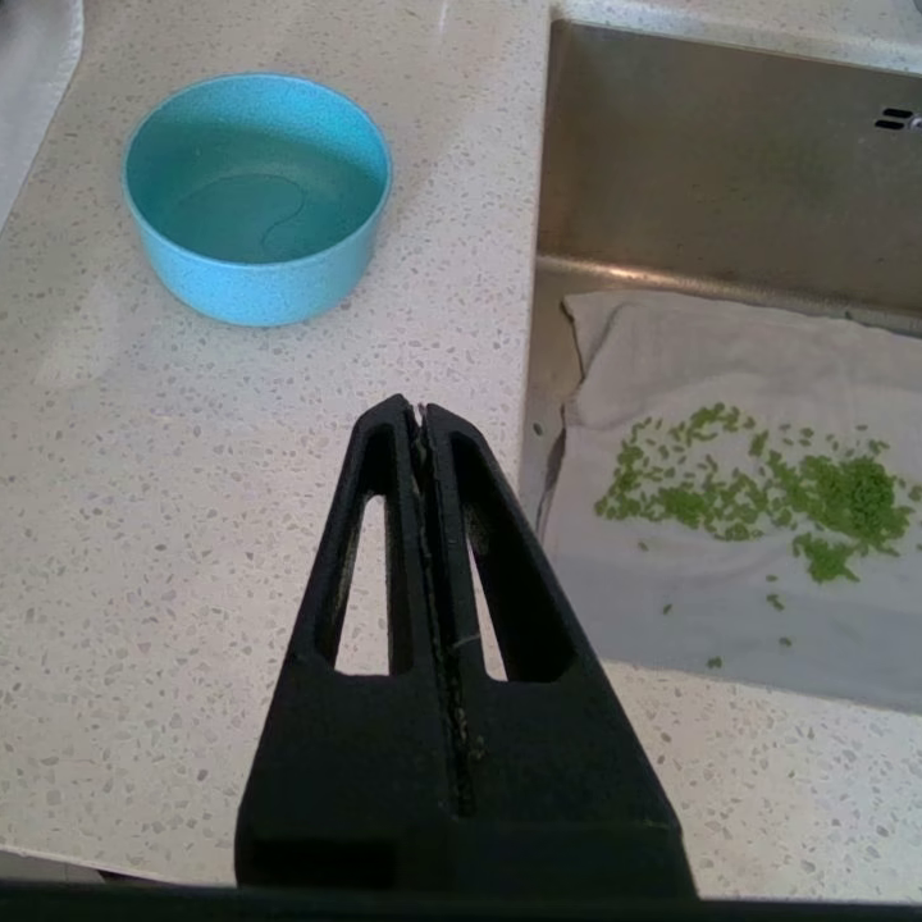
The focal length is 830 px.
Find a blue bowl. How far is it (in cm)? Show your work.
Position in the image: (259, 164)
Edges: (127, 199), (386, 199)
Apparent span = 386 - 127 = 259 px
True span ≈ 11.2 cm
Distance from the camera = focal length × true span / apparent span = 830 × 11.2 / 259 = 35.9 cm
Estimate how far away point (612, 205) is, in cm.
62.1
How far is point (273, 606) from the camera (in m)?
0.317
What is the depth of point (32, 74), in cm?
43.5
